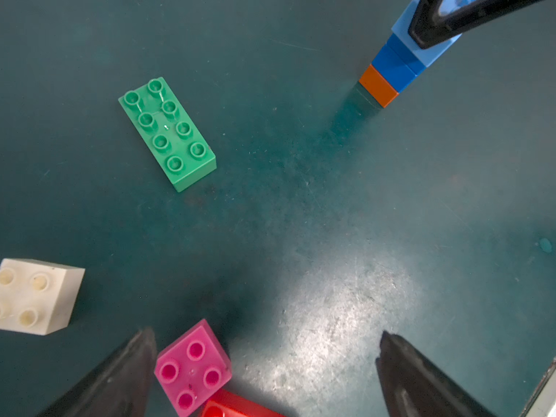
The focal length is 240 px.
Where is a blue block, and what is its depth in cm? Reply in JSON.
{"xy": [388, 64], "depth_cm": 17.9}
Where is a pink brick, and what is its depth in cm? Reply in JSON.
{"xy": [192, 368], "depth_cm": 13.0}
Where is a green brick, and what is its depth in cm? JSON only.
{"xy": [173, 138], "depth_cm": 15.2}
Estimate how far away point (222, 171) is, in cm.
17.0
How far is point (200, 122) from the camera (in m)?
0.174
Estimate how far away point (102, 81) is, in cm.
16.8
